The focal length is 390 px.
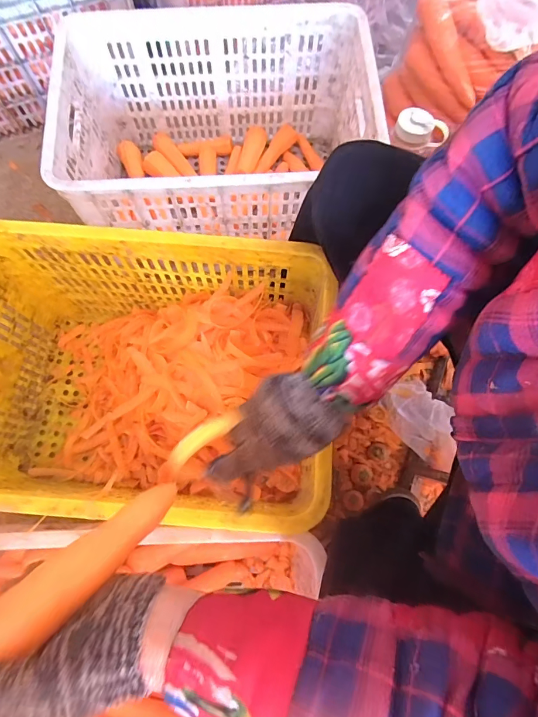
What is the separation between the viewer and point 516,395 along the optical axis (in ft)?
0.739

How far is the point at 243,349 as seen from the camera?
0.566 m

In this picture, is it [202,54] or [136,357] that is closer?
[136,357]

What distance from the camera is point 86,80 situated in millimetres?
726

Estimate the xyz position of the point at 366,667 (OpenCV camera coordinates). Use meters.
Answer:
(0.053, 0.167, 0.208)

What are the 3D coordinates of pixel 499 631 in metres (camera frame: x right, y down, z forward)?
(0.139, 0.165, 0.233)

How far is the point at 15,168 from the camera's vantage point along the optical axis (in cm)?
90.9

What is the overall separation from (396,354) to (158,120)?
2.675 ft

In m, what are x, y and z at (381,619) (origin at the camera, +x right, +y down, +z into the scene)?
(0.069, 0.158, 0.235)

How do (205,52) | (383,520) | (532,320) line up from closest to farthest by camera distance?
1. (532,320)
2. (383,520)
3. (205,52)

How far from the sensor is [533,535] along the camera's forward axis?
0.183m

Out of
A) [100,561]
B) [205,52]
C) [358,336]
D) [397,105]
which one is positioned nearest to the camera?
[100,561]

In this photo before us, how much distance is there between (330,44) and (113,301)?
0.622 m

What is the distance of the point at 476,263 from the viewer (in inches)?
10.88

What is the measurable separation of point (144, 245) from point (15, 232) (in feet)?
0.562

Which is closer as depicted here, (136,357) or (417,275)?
(417,275)

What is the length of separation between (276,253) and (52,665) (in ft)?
1.513

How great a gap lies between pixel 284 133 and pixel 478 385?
828mm

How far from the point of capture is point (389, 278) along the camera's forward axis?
0.984ft

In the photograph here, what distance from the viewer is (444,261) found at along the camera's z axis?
276mm

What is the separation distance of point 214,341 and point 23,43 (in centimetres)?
72.7

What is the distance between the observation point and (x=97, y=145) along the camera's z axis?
2.514ft
